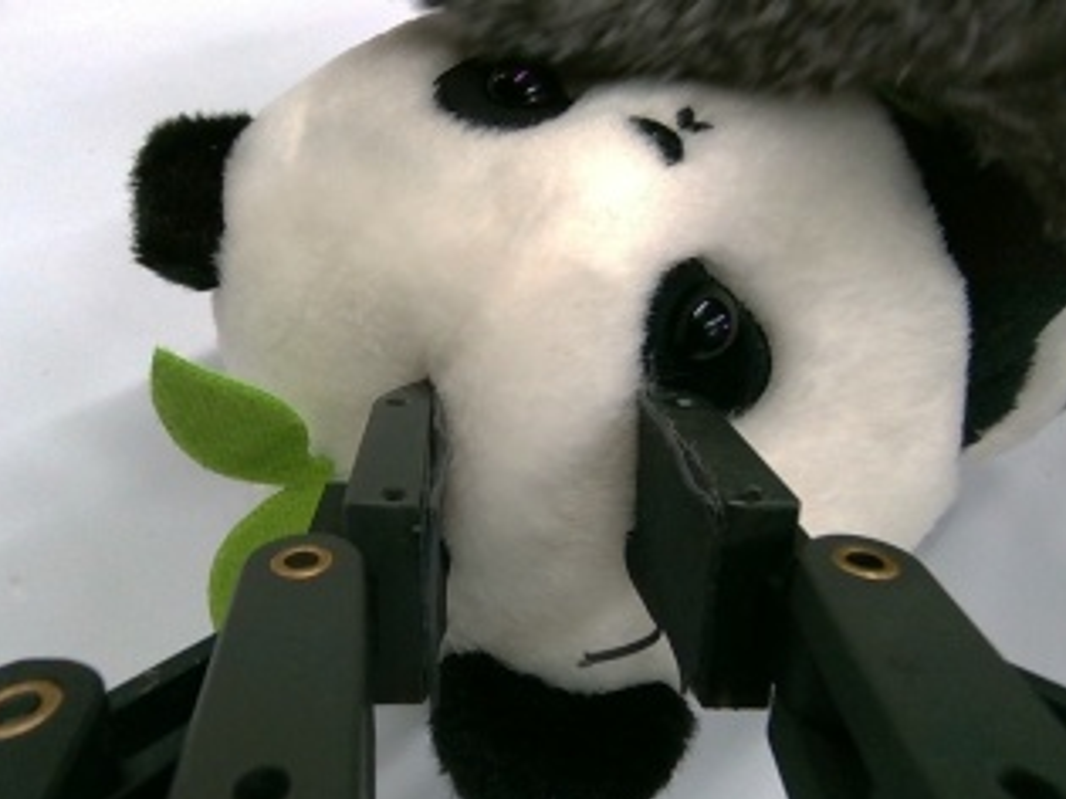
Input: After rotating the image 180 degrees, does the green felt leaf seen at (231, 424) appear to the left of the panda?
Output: no
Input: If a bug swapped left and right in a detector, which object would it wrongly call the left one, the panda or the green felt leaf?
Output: the panda
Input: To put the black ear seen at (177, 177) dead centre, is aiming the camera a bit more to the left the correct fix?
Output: yes
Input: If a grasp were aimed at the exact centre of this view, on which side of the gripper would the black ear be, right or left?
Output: left
